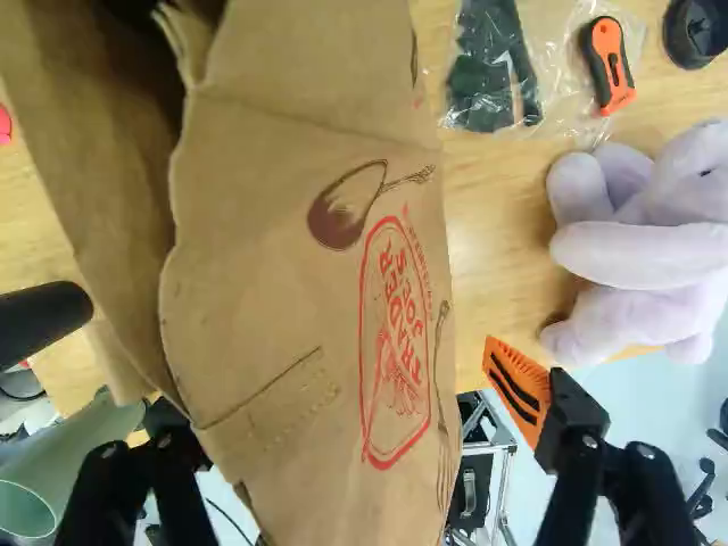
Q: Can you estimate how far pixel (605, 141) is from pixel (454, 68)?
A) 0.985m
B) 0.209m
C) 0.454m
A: B
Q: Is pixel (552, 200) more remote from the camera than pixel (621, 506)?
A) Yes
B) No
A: A
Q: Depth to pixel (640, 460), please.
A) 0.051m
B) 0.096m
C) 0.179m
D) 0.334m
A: B
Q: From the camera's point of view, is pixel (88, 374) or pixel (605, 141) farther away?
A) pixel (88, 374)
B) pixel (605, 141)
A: A
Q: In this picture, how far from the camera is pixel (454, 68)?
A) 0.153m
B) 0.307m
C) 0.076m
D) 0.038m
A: B
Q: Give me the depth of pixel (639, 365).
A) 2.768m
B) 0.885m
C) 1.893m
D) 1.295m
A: D
